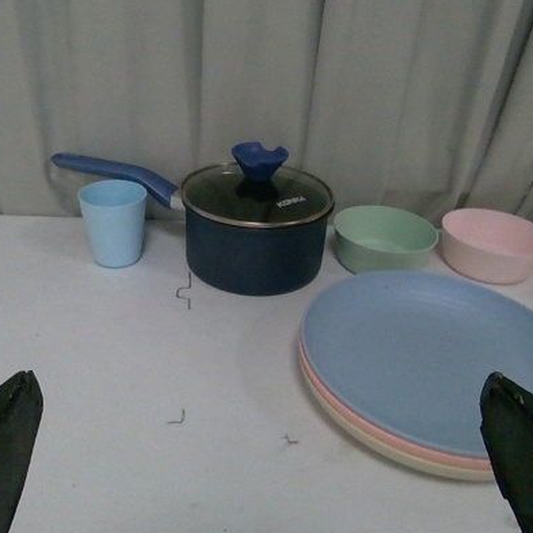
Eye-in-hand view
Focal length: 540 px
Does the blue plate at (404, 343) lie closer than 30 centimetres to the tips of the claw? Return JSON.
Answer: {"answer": false}
